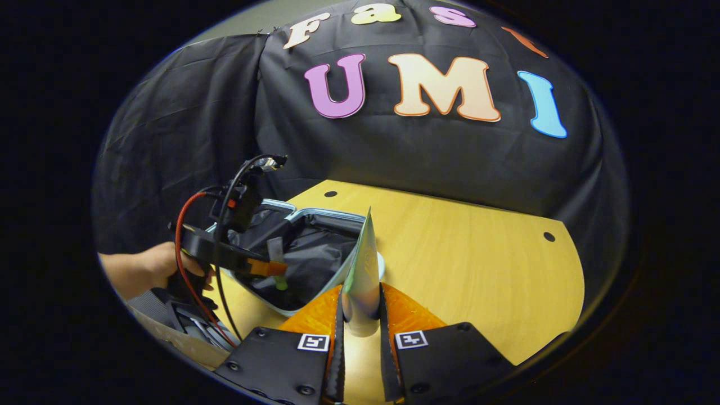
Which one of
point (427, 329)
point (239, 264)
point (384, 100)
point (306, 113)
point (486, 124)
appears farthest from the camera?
point (306, 113)

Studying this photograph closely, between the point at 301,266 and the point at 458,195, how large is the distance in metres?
0.601

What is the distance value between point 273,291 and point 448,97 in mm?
810

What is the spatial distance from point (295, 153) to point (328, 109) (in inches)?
12.89

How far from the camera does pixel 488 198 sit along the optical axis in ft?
1.831

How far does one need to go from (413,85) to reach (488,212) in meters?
0.580

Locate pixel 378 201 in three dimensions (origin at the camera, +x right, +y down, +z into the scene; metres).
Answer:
(0.069, -0.021, 0.666)

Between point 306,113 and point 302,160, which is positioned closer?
point 306,113

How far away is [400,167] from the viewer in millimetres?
671

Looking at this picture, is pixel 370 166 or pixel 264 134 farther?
pixel 264 134

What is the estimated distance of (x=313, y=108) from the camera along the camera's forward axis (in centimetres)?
67.2

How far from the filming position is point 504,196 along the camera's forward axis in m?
0.521

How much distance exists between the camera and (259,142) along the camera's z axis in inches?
35.63

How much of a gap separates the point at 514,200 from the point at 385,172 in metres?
0.554

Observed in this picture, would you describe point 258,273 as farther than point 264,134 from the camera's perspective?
No

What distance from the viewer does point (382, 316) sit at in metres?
0.091

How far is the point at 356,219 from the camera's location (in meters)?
0.474

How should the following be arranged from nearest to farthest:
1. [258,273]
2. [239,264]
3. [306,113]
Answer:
[239,264] → [258,273] → [306,113]

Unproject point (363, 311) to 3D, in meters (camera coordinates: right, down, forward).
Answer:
(0.002, 0.073, 0.094)

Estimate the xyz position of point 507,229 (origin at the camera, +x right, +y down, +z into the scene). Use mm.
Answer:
(485, 86, 439)

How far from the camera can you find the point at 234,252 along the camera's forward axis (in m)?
0.197

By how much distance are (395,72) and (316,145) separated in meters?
0.507

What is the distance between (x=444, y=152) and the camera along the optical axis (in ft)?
1.842
